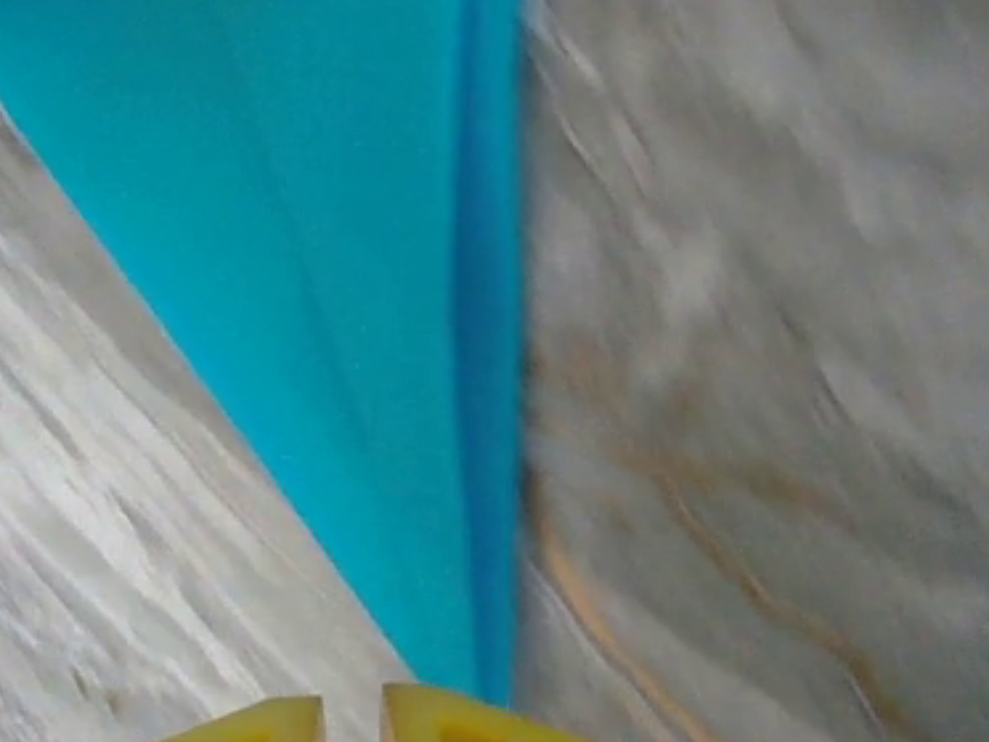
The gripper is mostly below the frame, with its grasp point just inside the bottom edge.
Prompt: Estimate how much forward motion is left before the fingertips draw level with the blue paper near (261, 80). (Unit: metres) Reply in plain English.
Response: The axial distance from the jaws to the blue paper near (261, 80) is 0.056 m.

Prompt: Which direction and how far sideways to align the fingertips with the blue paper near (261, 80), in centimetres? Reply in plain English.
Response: The left-right offset of the blue paper near (261, 80) with respect to the end effector is 1.1 cm to the left.

